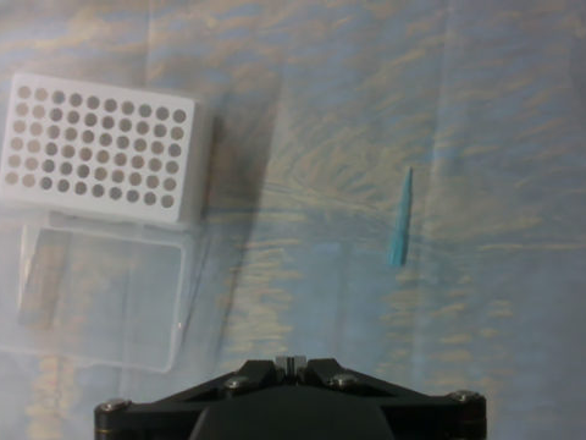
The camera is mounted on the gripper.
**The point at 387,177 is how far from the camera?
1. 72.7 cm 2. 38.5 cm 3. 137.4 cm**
2

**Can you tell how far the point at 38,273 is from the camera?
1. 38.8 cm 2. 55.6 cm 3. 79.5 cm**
1

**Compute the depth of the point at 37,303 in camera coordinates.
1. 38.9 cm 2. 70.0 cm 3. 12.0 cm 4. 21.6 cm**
1

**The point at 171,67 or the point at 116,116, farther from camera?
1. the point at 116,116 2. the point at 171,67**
2

